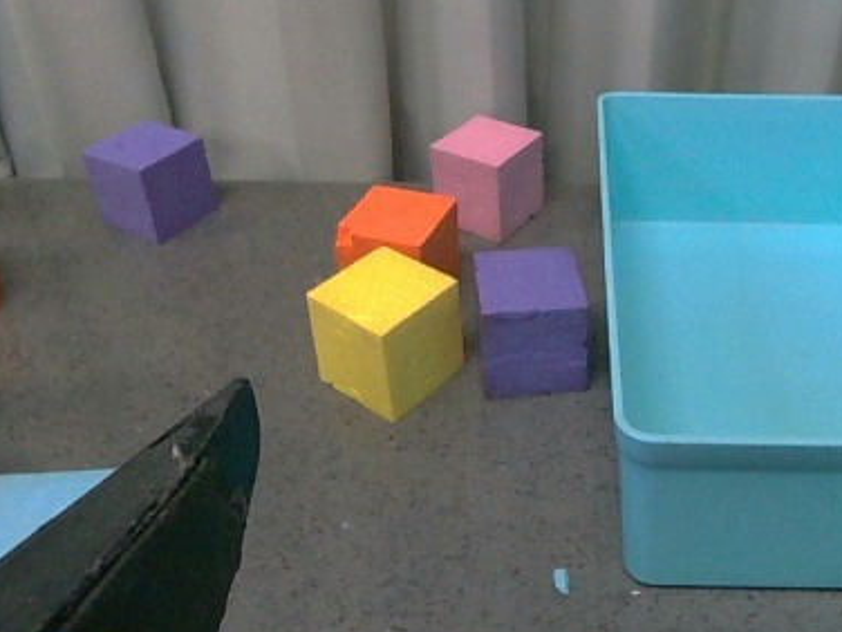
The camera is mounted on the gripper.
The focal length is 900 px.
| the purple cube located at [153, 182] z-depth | 63 centimeters |
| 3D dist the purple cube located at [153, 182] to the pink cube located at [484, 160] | 24 centimeters |
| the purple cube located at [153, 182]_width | 8 centimeters |
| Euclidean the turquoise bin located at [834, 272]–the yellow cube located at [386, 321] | 31 centimeters |
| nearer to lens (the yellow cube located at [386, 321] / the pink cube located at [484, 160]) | The yellow cube |
